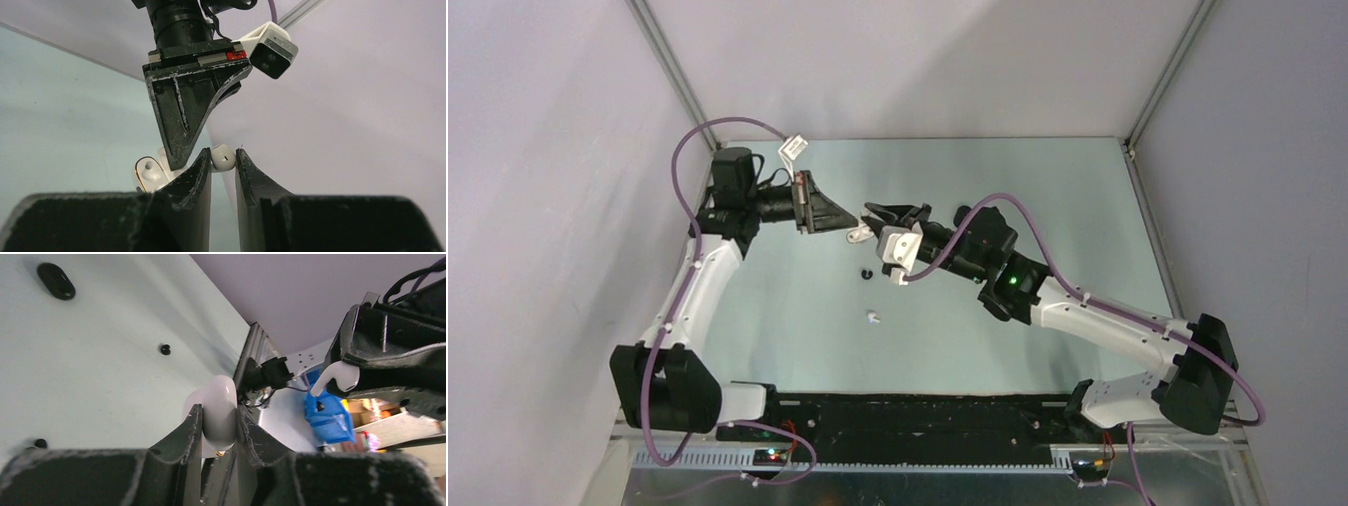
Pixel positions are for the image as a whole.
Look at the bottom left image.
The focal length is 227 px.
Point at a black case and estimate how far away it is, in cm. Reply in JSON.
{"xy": [55, 280], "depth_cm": 37.5}
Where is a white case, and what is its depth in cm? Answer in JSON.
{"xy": [215, 394], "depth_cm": 13.8}
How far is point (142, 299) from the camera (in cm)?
52.5
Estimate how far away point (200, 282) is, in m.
0.725
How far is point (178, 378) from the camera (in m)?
0.524
